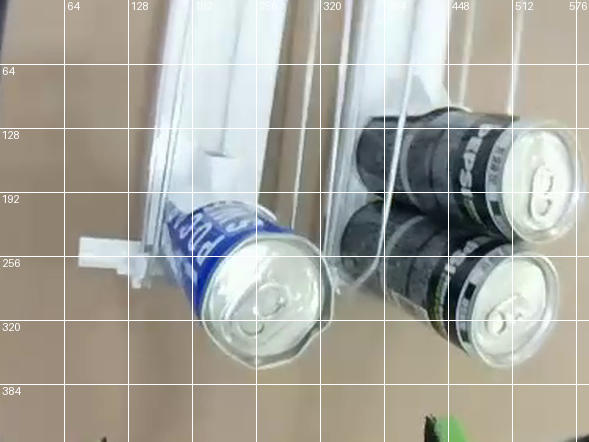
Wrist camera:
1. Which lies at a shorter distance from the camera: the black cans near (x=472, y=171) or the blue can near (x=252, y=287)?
blue can
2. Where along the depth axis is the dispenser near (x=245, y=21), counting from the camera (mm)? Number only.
318
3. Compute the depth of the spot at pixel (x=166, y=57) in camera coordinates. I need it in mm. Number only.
309
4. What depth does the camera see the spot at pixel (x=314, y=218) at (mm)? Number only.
358
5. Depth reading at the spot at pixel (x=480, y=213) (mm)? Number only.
247
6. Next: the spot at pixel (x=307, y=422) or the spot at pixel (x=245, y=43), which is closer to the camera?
spot at pixel (x=245, y=43)
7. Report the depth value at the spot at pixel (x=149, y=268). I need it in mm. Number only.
312
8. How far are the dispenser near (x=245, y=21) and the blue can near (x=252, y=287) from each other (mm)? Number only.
182
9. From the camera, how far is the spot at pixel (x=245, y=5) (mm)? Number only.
317
